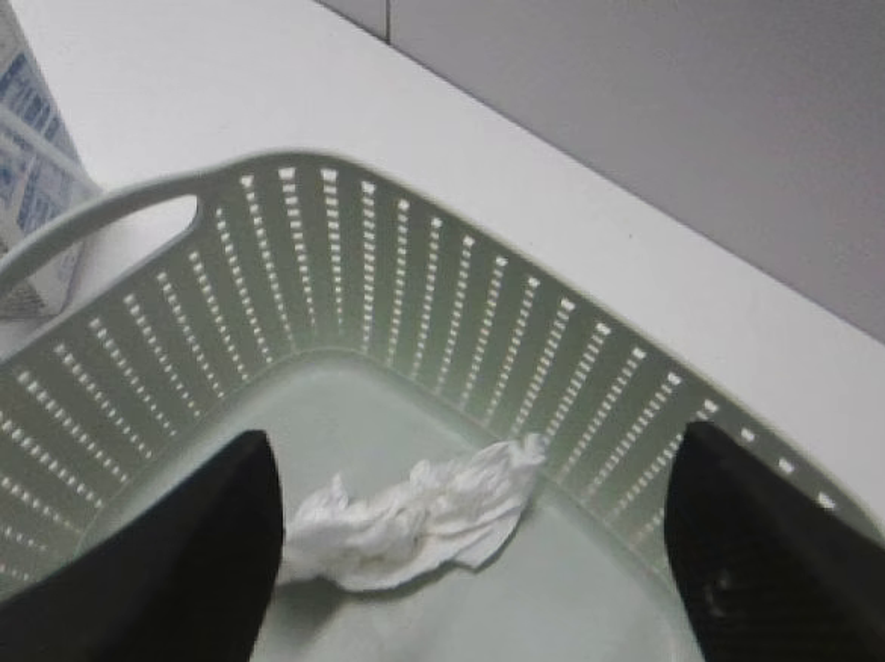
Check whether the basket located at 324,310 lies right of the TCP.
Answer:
no
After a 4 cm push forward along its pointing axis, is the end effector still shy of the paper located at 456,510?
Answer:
yes
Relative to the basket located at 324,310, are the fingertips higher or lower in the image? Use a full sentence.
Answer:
The fingertips are lower in the image.
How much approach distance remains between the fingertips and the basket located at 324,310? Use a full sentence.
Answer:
Along where the gripper points, the separation between its tips and the basket located at 324,310 is 0.136 m.
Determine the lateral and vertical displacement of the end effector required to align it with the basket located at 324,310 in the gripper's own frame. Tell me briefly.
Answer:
Move 0.051 m left and 0.024 m down.
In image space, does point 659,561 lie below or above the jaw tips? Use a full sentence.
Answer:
Point 659,561 appears below the jaw tips in the image.
